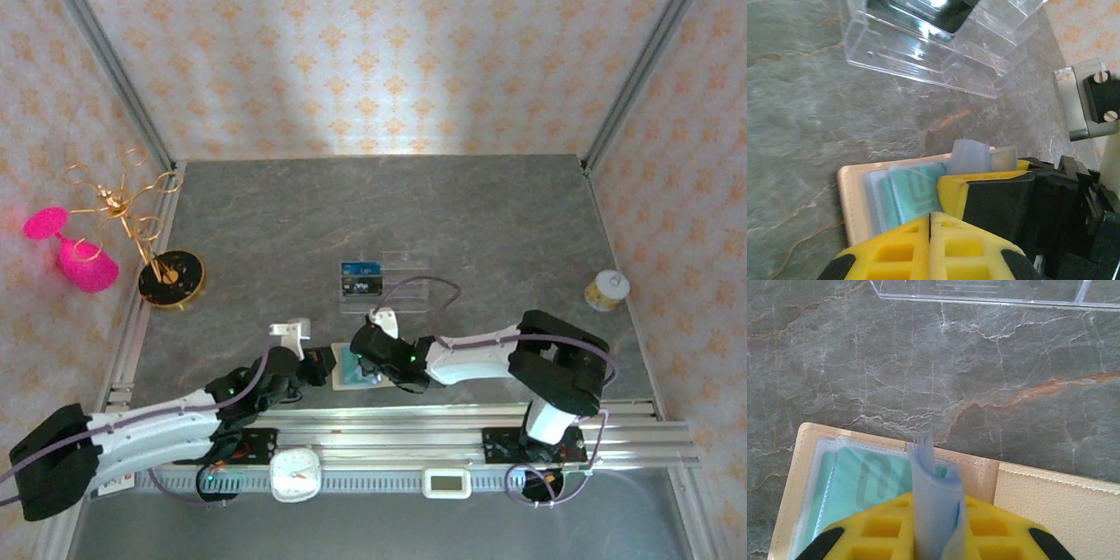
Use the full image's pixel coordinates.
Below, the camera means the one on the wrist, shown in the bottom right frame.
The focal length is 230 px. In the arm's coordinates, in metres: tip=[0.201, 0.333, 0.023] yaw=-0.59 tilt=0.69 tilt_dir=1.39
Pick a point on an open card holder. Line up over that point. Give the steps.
Open card holder: pixel (804, 456)
Spot straight below the gripper: (941, 500)
Error right in the picture ~ -0.078 m
Error up in the picture ~ 0.019 m
Picture right, in the arm's axes = (cos(yaw), sin(yaw)) = (cos(-0.59), sin(-0.59)) = (0.831, -0.556)
Picture up, in the arm's axes = (-sin(yaw), cos(yaw)) = (0.556, 0.831)
Move = error right * picture right + error up * picture up = -0.078 * (0.831, -0.556) + 0.019 * (0.556, 0.831) = (-0.054, 0.059) m
Target = tip + move = (0.201, 0.333) + (-0.054, 0.059) = (0.147, 0.392) m
Length of the move = sqrt((-0.054)**2 + 0.059**2) = 0.080 m
Lined up before moving (within 0.02 m)? 0.080 >= 0.02, so no
